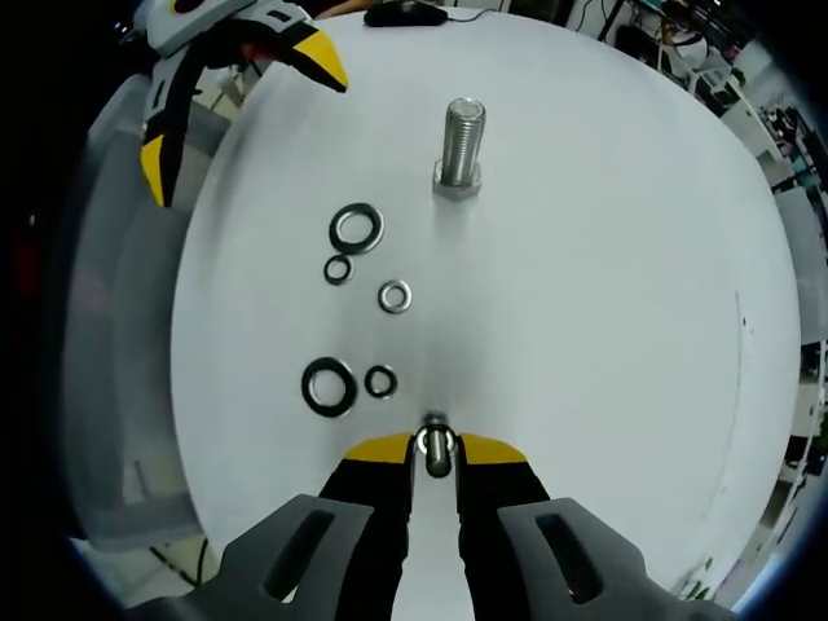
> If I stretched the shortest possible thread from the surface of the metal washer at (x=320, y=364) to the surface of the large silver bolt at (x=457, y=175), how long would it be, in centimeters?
11.6
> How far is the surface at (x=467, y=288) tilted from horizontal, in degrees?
0
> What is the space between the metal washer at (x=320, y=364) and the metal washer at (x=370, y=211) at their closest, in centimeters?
6.2
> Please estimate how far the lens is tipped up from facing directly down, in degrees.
9
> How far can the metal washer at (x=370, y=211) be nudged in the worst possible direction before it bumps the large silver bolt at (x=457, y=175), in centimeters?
3.6
